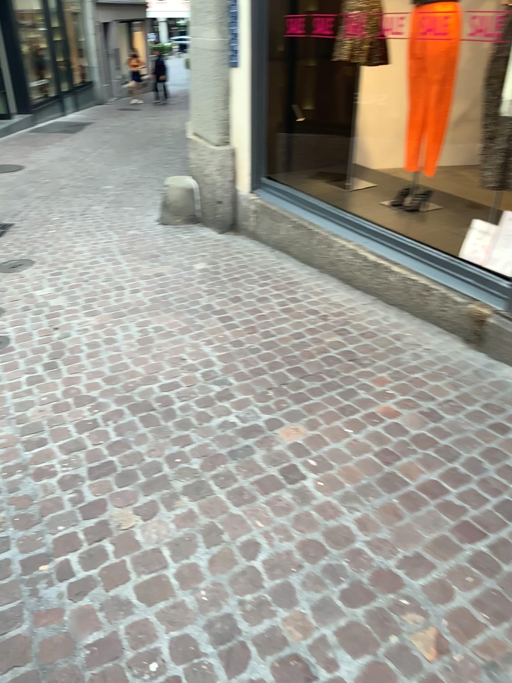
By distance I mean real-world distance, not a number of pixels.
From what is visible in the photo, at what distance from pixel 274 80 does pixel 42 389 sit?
119 inches

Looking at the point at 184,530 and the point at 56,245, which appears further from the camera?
the point at 56,245

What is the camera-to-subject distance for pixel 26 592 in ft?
5.65

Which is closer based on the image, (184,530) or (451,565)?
(451,565)

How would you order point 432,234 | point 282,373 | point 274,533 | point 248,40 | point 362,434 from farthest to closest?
point 248,40
point 432,234
point 282,373
point 362,434
point 274,533

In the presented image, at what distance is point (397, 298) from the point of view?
11.1 ft

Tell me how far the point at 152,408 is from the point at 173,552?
2.85ft

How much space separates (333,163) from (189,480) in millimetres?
3511

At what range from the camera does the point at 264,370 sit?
2846 mm

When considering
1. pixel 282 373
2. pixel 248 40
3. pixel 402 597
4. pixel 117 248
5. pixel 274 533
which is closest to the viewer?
pixel 402 597

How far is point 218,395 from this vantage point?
267 centimetres

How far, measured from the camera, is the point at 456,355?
9.43ft

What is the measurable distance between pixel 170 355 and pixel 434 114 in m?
2.23

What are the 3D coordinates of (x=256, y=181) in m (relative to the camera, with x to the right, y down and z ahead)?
(0.01, -1.25, 4.65)

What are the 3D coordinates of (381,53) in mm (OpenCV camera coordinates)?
(870, -1929, 3896)

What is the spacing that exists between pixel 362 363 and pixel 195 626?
1.62 meters

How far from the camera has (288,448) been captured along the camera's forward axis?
7.52 ft

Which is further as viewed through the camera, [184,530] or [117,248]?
[117,248]

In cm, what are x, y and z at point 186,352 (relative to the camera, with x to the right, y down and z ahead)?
(-37, 10, 306)

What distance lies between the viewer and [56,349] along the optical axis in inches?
124

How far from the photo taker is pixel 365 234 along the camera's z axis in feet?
12.1

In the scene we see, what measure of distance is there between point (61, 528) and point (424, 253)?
2.43 metres

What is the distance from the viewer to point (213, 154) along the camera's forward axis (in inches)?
190
